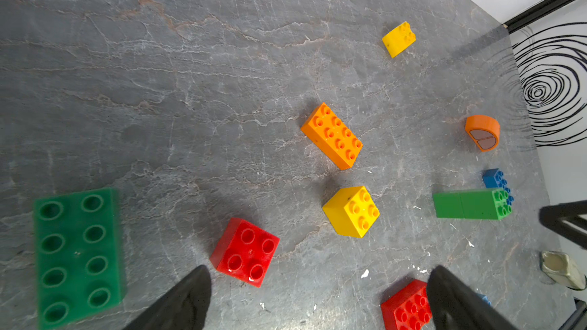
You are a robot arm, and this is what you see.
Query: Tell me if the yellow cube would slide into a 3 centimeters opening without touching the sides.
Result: No
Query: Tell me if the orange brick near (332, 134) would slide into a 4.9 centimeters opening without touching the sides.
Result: Yes
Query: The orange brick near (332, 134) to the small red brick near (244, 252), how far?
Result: Best guess: 13 centimeters.
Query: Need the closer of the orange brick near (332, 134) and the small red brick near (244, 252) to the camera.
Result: The small red brick is in front.
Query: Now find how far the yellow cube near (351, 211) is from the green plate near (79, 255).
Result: It comes to 18 centimeters.
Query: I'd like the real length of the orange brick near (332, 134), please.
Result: It's about 6 centimeters long.
